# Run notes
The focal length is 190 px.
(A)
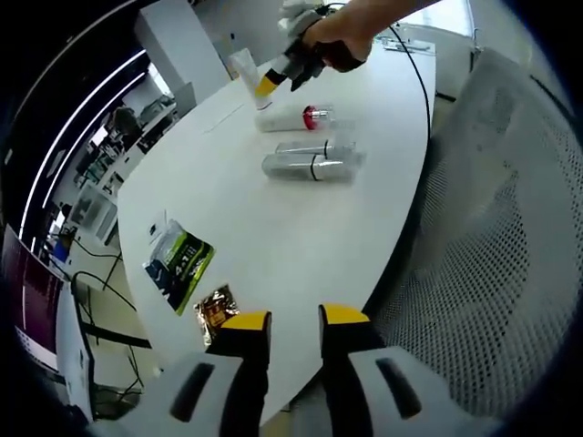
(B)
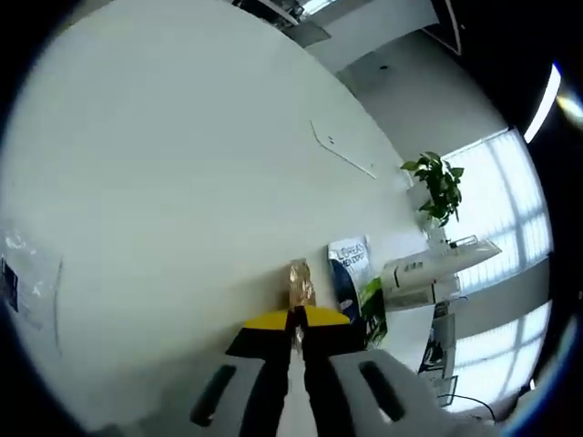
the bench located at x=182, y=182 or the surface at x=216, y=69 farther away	surface at x=216, y=69
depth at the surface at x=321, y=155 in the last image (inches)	10.7
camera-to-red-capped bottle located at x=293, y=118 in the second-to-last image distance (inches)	12.8
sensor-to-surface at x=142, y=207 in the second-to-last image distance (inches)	17.0
